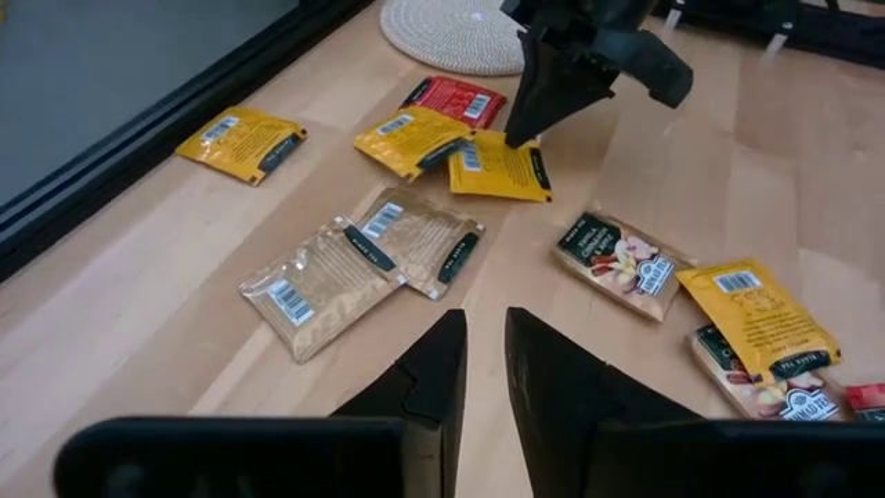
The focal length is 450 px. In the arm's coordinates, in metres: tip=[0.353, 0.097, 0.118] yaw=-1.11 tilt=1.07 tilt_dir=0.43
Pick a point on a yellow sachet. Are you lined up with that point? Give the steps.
Yellow sachet: pixel (781, 345)
Where the gripper would land if lowered vertically: (451, 476)
Gap right in the picture ~ 0.181 m
Gap up in the picture ~ 0.066 m
Picture right, in the arm's axes = (cos(yaw), sin(yaw)) = (cos(-1.11), sin(-1.11)) = (0.445, -0.896)
Picture up, in the arm's axes = (-sin(yaw), cos(yaw)) = (0.896, 0.445)
Move = gap right * picture right + gap up * picture up = 0.181 * (0.445, -0.896) + 0.066 * (0.896, 0.445) = (0.140, -0.133) m
Target = tip + move = (0.353, 0.097) + (0.140, -0.133) = (0.493, -0.036) m
Distance to move = sqrt(0.140**2 + (-0.133)**2) = 0.193 m
Lined up (within 0.02 m)? 0.193 >= 0.02, so no
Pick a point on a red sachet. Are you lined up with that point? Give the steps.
Red sachet: pixel (468, 103)
Where the gripper would land if lowered vertically: (451, 476)
Gap right in the picture ~ 0.012 m
Gap up in the picture ~ 0.283 m
Picture right, in the arm's axes = (cos(yaw), sin(yaw)) = (cos(-1.11), sin(-1.11)) = (0.445, -0.896)
Picture up, in the arm's axes = (-sin(yaw), cos(yaw)) = (0.896, 0.445)
Move = gap right * picture right + gap up * picture up = 0.012 * (0.445, -0.896) + 0.283 * (0.896, 0.445) = (0.259, 0.115) m
Target = tip + move = (0.353, 0.097) + (0.259, 0.115) = (0.612, 0.212) m
Distance to move = sqrt(0.259**2 + 0.115**2) = 0.283 m
Lined up (within 0.02 m)? 0.283 >= 0.02, so no
